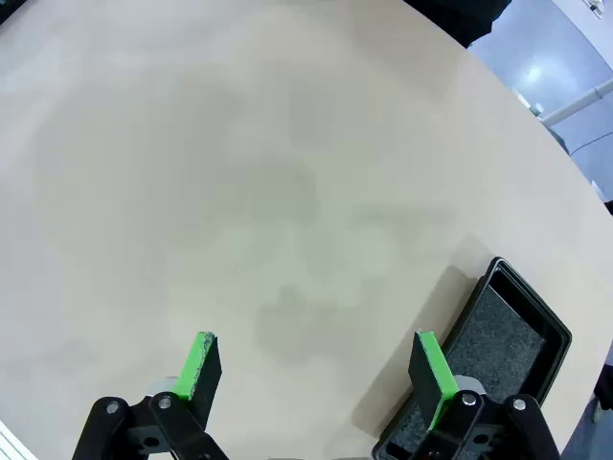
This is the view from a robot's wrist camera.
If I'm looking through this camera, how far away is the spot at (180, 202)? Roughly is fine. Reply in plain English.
The depth is 246 millimetres.
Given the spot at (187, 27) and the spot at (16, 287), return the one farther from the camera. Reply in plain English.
The spot at (187, 27), by depth.
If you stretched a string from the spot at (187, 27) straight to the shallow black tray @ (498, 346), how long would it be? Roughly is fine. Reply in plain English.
Just about 405 millimetres.
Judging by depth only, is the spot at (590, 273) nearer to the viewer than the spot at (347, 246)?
no
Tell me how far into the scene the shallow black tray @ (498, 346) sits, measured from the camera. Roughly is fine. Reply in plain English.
That's 261 millimetres.
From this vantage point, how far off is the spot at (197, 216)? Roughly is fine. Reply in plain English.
247 millimetres or so.
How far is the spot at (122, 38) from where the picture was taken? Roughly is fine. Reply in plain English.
That's 254 millimetres.
